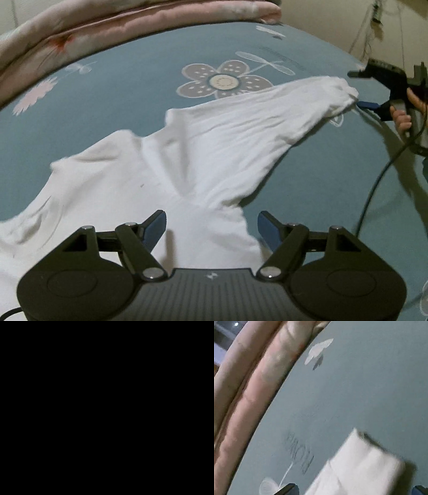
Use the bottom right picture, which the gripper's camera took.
distance from the sleeve cuff at pixel x=363, y=461 to point x=386, y=406, in centimeters? 8.1
distance from point x=310, y=394 to point x=364, y=404, in centimeters? 17.6
distance from point x=321, y=334 to point x=380, y=471, in centimeters? 55.3
distance from point x=219, y=468 to point x=249, y=491, in centimeters? 24.8
What is the distance between the camera and point x=310, y=394, in centimeters? 41.2
Say the depth of the sleeve cuff at pixel x=363, y=461. I need it in centimeters. 15.8
Let me know the depth of point x=249, y=491. I need it in centimeters. 44.4
